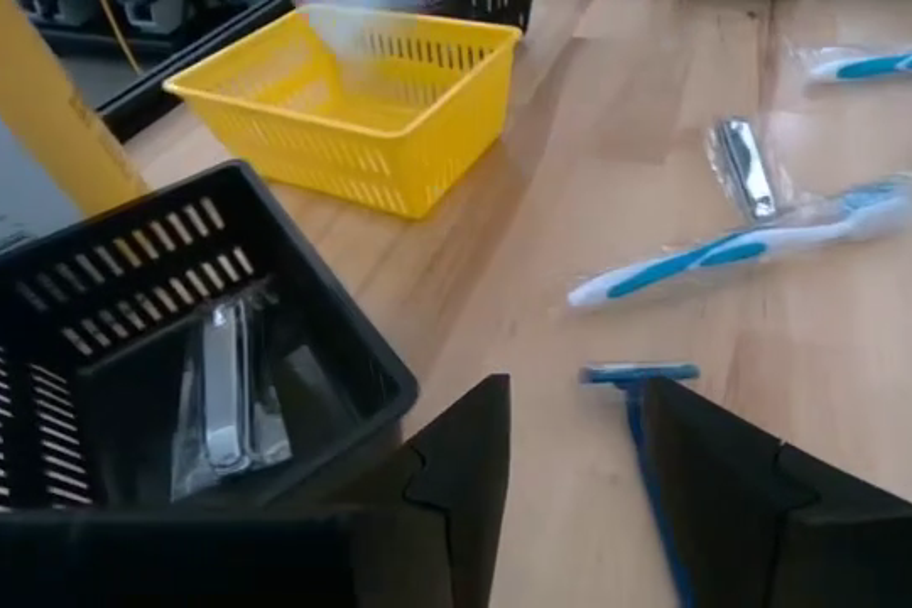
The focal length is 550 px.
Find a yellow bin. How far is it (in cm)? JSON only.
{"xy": [353, 95], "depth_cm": 35.4}
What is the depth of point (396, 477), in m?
0.067
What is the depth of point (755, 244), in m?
0.227
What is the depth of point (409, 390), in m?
0.141
